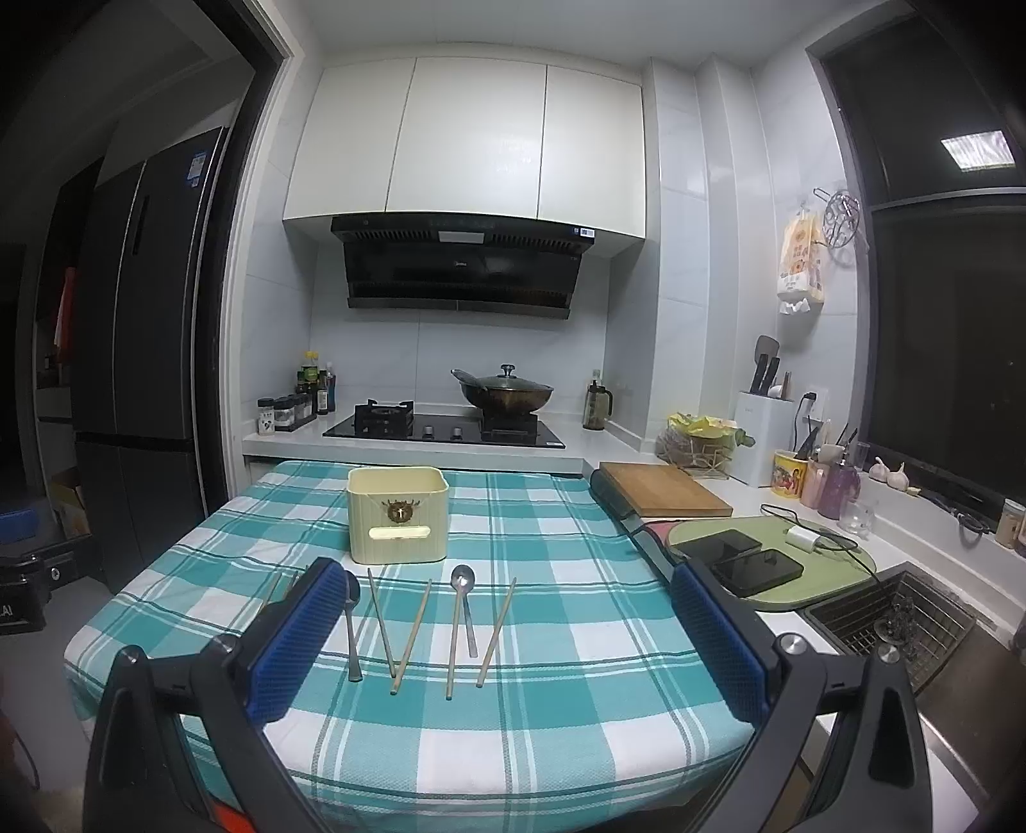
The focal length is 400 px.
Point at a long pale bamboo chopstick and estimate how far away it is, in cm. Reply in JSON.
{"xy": [411, 640], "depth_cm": 42.6}
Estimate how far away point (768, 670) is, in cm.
5.9
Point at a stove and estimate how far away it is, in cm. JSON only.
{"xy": [376, 420], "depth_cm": 126.2}
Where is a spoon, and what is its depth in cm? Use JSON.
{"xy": [461, 580], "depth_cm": 55.4}
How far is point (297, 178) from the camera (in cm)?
100.1
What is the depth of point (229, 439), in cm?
93.8
